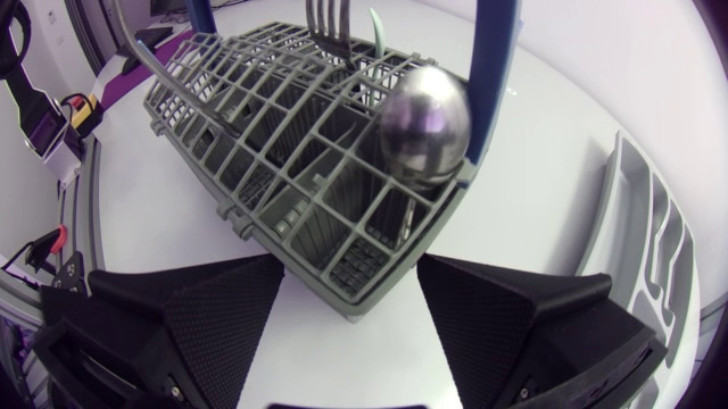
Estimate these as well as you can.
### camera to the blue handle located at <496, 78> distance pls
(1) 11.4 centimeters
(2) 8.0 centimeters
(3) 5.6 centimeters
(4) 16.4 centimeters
(2)

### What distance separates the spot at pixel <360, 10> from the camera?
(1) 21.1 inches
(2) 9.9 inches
(1)

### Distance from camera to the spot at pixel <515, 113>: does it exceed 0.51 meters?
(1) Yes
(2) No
(2)

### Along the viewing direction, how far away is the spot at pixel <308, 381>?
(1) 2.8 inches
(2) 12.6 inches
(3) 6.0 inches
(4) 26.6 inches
(3)

